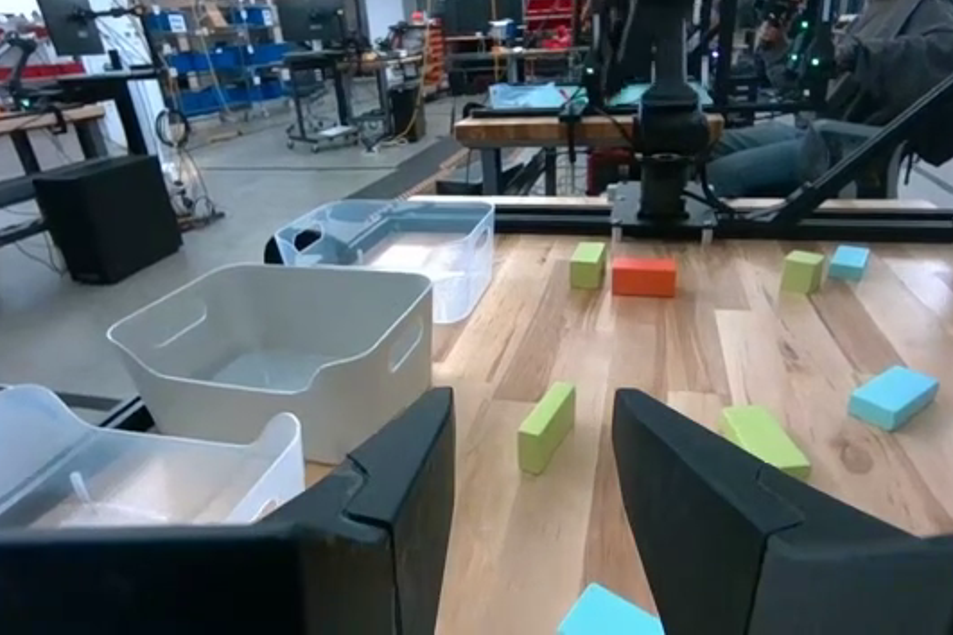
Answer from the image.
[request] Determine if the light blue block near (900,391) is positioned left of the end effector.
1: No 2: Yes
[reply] 1
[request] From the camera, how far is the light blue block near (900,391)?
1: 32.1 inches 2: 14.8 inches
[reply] 2
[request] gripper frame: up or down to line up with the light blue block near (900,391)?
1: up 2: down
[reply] 2
